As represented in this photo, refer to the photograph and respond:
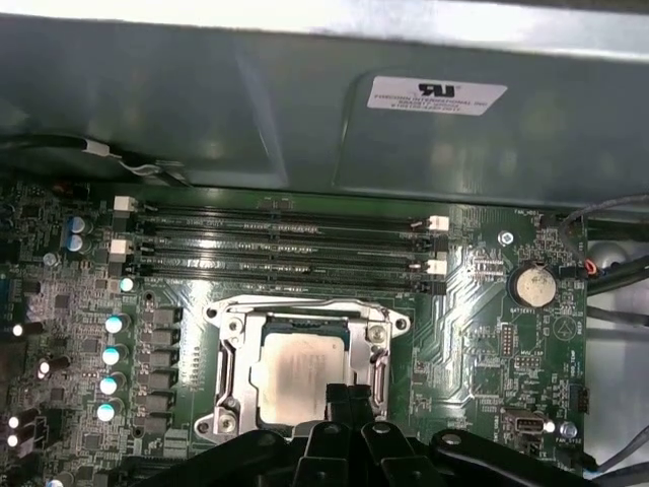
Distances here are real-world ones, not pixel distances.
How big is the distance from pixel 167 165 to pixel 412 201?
0.12m

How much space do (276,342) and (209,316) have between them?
0.04 m

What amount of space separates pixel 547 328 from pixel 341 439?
0.486ft

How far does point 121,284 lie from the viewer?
192mm

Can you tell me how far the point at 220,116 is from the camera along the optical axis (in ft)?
0.40

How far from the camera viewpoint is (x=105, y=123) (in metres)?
0.14

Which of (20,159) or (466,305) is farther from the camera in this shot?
(466,305)

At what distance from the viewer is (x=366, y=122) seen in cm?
11.5

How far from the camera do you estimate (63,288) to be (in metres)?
0.20

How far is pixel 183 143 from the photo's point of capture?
155 mm

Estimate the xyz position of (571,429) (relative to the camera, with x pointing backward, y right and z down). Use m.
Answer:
(-0.199, 0.124, 0.091)

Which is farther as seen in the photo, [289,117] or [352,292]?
[352,292]

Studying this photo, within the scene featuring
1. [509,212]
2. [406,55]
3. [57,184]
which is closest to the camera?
[406,55]

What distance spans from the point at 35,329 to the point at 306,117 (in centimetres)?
17.3

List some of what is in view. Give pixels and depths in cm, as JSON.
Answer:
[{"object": "case wall", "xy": [305, 101], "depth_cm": 10.5}, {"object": "coin battery", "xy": [533, 285], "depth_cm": 19.9}, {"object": "cpu cover", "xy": [231, 357], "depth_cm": 19.4}]

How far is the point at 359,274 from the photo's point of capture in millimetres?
201

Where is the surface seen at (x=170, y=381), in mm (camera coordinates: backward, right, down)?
(-193, -73, 65)

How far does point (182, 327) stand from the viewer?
0.20 m
